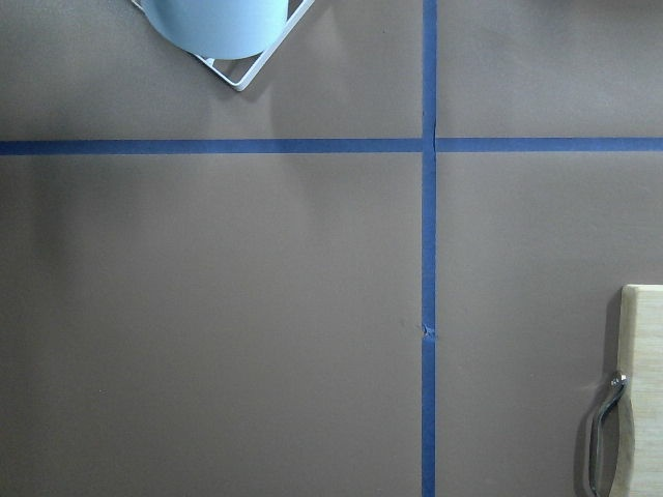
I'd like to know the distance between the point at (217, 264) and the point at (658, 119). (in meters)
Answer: approx. 0.331 meters
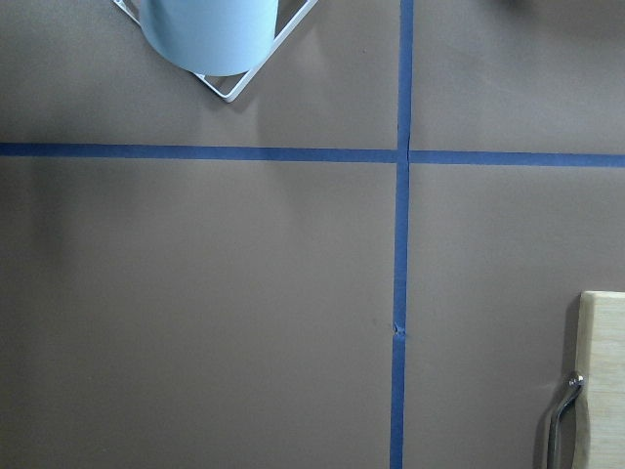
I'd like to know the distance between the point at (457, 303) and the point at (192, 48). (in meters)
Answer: approx. 0.255 meters
